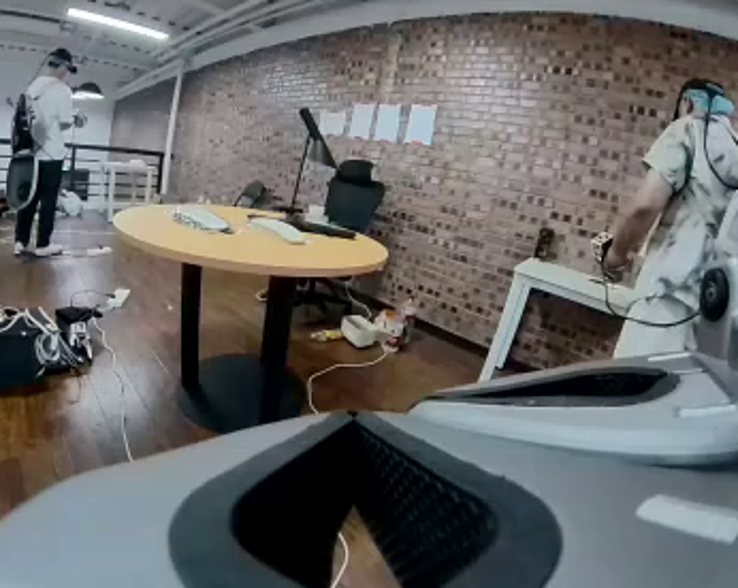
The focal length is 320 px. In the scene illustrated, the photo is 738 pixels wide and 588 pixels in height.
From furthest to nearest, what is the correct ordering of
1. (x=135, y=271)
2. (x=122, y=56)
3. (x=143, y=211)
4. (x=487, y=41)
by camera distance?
(x=122, y=56), (x=135, y=271), (x=487, y=41), (x=143, y=211)

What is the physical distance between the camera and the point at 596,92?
152.1 cm

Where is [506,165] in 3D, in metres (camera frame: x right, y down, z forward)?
(0.915, -0.833, 1.934)

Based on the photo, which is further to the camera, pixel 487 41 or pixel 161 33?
pixel 161 33

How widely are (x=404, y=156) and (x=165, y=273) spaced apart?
2.175 metres

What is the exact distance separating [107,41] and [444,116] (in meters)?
5.798

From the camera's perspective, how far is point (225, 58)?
3472 mm

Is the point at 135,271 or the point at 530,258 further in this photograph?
the point at 135,271

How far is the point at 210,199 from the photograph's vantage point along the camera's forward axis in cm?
400.5

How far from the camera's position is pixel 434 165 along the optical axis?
2.214 metres

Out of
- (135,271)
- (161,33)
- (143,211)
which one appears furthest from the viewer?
(161,33)

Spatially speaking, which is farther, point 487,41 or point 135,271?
point 135,271

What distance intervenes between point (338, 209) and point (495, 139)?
1211 mm

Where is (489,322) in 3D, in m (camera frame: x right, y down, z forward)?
(0.837, 0.208, 2.189)

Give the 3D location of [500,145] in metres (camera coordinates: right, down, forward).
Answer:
(0.883, -0.967, 1.928)

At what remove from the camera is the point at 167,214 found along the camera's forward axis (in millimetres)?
1066

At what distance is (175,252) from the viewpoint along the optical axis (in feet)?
2.243

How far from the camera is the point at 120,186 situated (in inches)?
150.95

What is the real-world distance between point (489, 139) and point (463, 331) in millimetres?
1355

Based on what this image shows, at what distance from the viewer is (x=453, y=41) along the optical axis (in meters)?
1.925

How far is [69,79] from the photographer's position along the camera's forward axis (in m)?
3.435

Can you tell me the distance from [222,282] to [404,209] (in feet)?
5.207

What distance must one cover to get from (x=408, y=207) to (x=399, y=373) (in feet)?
4.104
